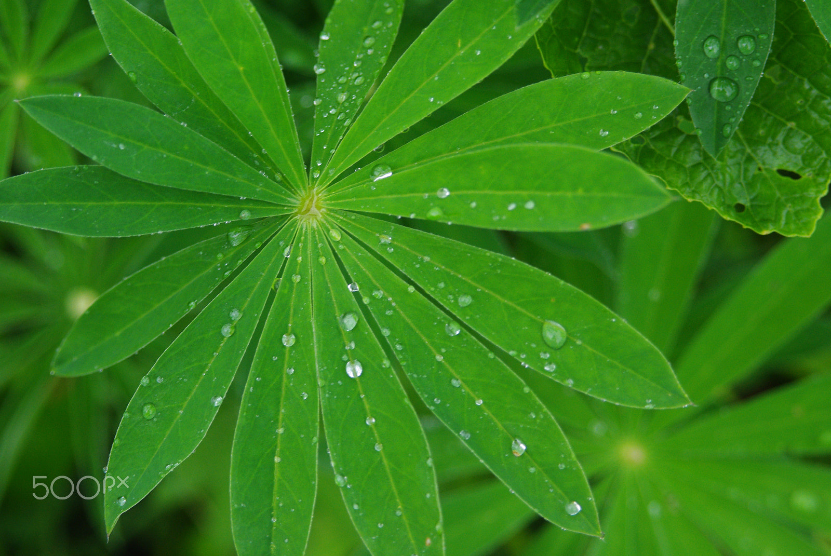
Along its longest axis, how long is the green leaflet near (543, 119) (millimetres)?
70

